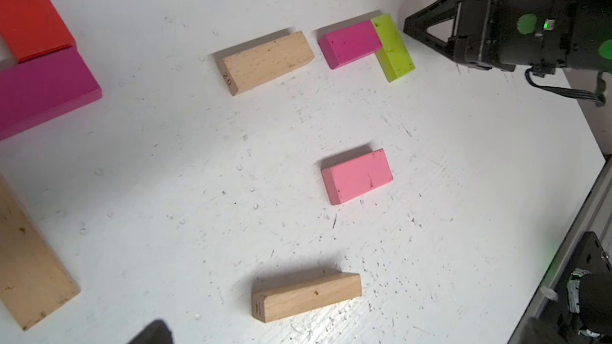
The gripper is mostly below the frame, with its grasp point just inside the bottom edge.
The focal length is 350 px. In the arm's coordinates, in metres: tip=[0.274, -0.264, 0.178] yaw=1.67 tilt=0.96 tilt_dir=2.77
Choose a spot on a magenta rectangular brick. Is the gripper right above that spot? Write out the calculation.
Magenta rectangular brick: pixel (1, 103)
Spot straight below the gripper: (203, 297)
Gap right in the picture ≈ -0.116 m
Gap up in the picture ≈ 0.092 m
Picture right, in the arm's axes = (cos(yaw), sin(yaw)) = (cos(1.67), sin(1.67)) = (-0.099, 0.995)
Picture up, in the arm's axes = (-sin(yaw), cos(yaw)) = (-0.995, -0.099)
Move = gap right * picture right + gap up * picture up = -0.116 * (-0.099, 0.995) + 0.092 * (-0.995, -0.099) = (-0.080, -0.125) m
Goal = tip + move = (0.274, -0.264) + (-0.080, -0.125) = (0.194, -0.389) m
Distance to move = sqrt((-0.080)^2 + (-0.125)^2) = 0.148 m
Lined up (within 0.02 m)? 0.148 >= 0.02, so no
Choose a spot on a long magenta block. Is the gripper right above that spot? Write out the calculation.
Long magenta block: pixel (353, 42)
Spot straight below the gripper: (203, 297)
Gap right in the picture ≈ 0.103 m
Gap up in the picture ≈ 0.202 m
Picture right, in the arm's axes = (cos(yaw), sin(yaw)) = (cos(1.67), sin(1.67)) = (-0.099, 0.995)
Picture up, in the arm's axes = (-sin(yaw), cos(yaw)) = (-0.995, -0.099)
Move = gap right * picture right + gap up * picture up = 0.103 * (-0.099, 0.995) + 0.202 * (-0.995, -0.099) = (-0.211, 0.082) m
Goal = tip + move = (0.274, -0.264) + (-0.211, 0.082) = (0.063, -0.182) m
Distance to move = sqrt((-0.211)^2 + 0.082^2) = 0.226 m
Lined up (within 0.02 m)? 0.226 >= 0.02, so no
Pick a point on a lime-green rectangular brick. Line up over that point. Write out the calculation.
Lime-green rectangular brick: pixel (392, 55)
Spot straight below the gripper: (203, 297)
Gap right in the picture ≈ 0.149 m
Gap up in the picture ≈ 0.203 m
Picture right, in the arm's axes = (cos(yaw), sin(yaw)) = (cos(1.67), sin(1.67)) = (-0.099, 0.995)
Picture up, in the arm's axes = (-sin(yaw), cos(yaw)) = (-0.995, -0.099)
Move = gap right * picture right + gap up * picture up = 0.149 * (-0.099, 0.995) + 0.203 * (-0.995, -0.099) = (-0.217, 0.128) m
Goal = tip + move = (0.274, -0.264) + (-0.217, 0.128) = (0.057, -0.136) m
Distance to move = sqrt((-0.217)^2 + 0.128^2) = 0.252 m
Lined up to begin with (within 0.02 m)? 0.252 >= 0.02, so no
